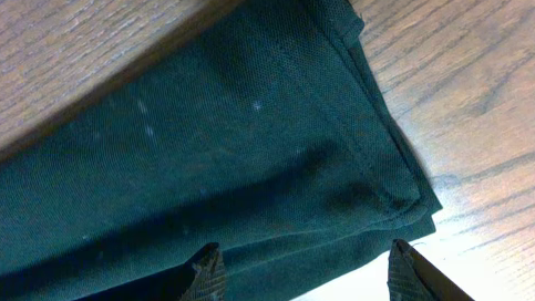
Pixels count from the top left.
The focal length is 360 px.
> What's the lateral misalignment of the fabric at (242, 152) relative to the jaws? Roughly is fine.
3 cm to the left
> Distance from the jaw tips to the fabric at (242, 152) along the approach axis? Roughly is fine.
8 cm
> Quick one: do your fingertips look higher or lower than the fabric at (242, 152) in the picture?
lower
